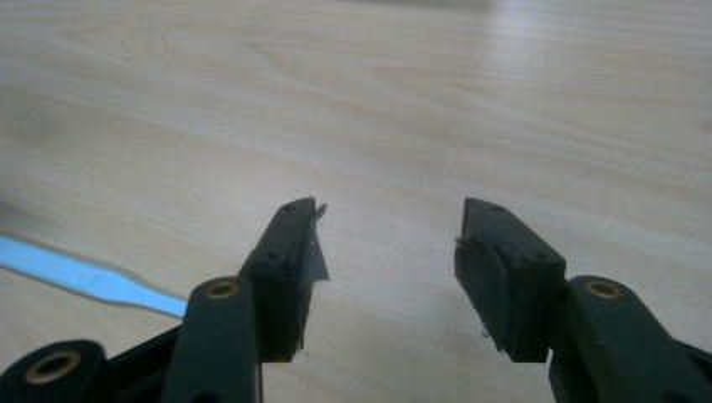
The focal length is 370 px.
> the depth at the toothbrush at <84, 281>? Give it in cm. A rough figure will do. Leave out the unit.
17
> the depth at the spot at <24, 239>? Give it in cm. A rough figure will do. Leave out the unit.
19
> the depth at the spot at <437, 94>? Give it in cm. A rough figure will do. Leave out the unit.
18
> the depth at the spot at <617, 294>? Give it in cm. A rough figure will do. Leave out the unit.
7
> the depth at the spot at <158, 130>? Give it in cm. A rough figure will do. Leave out the unit.
21
> the depth at the spot at <474, 96>? Give it in cm. A rough figure will do. Leave out the unit.
18
> The spot at <331, 158> is how far from the camera? Give it in cm. A rough figure will do. Leave out the unit.
18
